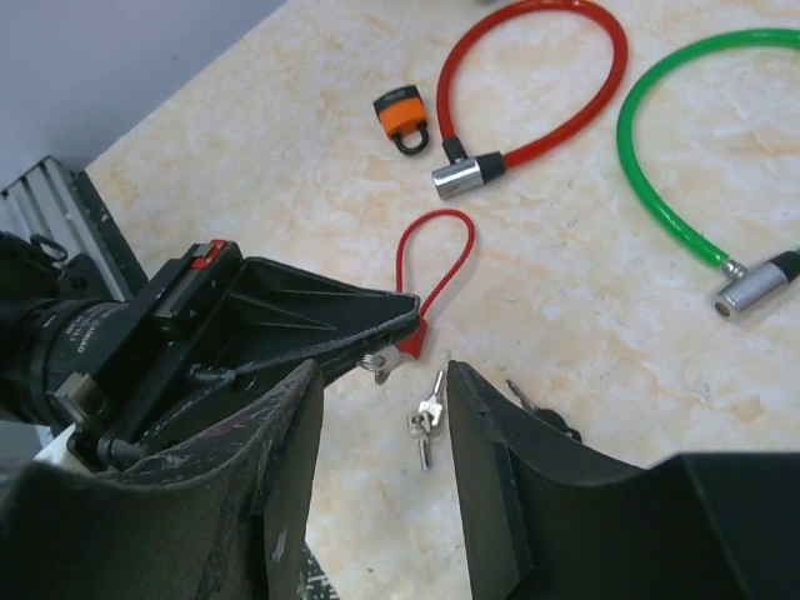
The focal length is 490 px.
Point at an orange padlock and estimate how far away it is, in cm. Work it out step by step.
Location: (398, 109)
Opposite edges: (385, 129), (426, 113)
Size in the image = √((426 − 385)² + (129 − 113)²) = 44 px
Physical size ≈ 4.1 cm
Depth = focal length × physical size / size in the image = 490 × 4.1 / 44 = 45.7 cm
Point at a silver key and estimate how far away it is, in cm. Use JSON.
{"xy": [420, 419], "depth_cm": 35.4}
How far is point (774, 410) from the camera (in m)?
0.297
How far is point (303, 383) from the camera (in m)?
0.121
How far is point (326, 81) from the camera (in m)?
0.542
